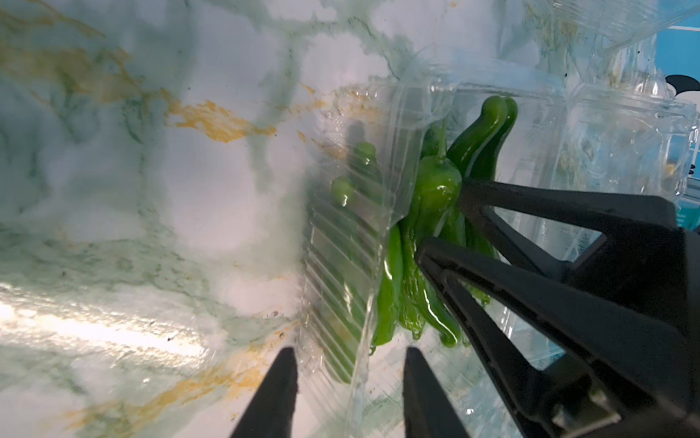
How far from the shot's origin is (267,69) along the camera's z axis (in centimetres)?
12.5

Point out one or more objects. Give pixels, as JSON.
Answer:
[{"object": "open clear container", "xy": [334, 285]}]

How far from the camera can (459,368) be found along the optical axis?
1.150ft

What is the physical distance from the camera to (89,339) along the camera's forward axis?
0.392ft

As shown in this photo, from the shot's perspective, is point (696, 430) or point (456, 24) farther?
point (456, 24)

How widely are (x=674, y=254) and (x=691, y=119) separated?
67.7 centimetres

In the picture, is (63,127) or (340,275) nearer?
(63,127)

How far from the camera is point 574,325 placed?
0.385 ft

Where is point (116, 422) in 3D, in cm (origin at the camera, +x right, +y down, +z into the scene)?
(-8.2, 6.5, 13.7)

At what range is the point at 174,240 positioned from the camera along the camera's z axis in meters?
0.126

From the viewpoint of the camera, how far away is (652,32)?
473mm

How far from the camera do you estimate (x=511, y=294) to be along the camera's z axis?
5.05 inches

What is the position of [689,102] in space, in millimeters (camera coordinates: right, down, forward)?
(554, -179, 584)

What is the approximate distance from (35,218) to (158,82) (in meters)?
0.048

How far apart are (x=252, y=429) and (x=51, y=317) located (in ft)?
0.259

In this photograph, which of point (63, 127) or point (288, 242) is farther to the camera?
point (288, 242)

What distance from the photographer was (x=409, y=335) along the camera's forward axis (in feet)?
0.874

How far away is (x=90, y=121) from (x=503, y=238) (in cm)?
16.8
